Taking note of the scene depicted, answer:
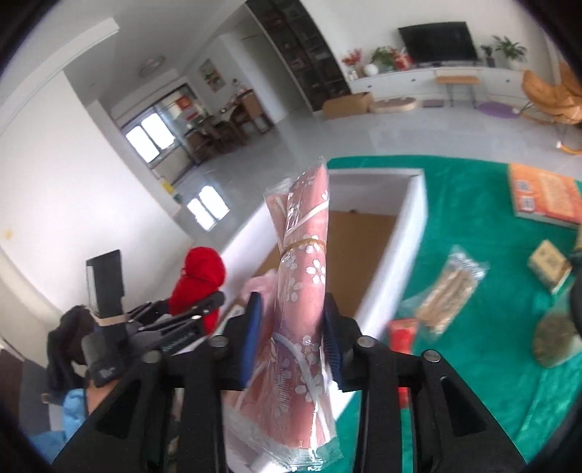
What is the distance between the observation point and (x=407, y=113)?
1.870m

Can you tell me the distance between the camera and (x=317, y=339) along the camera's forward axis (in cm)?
9.8

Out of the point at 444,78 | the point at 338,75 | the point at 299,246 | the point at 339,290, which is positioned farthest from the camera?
the point at 338,75

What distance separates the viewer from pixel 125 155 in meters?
2.345

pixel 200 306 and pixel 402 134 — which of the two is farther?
pixel 402 134

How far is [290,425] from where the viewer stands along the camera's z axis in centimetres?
8.1

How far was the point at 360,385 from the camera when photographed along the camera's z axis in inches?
2.50

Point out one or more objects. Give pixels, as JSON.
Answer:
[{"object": "orange book", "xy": [541, 197]}, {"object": "small carton", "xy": [549, 265]}, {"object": "green-clothed counter", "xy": [491, 291]}]

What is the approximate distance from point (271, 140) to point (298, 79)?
1088mm

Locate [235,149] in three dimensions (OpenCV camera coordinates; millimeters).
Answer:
(-1036, -1797, 4093)

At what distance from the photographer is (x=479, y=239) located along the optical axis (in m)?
0.272

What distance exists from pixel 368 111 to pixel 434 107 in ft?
2.713

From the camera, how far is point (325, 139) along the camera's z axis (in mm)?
2326

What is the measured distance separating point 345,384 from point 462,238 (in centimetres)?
36.1

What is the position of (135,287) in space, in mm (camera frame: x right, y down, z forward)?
(-1443, 447, 1746)

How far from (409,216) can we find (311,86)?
3343 mm

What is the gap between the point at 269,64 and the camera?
3355 mm

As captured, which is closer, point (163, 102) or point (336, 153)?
point (336, 153)
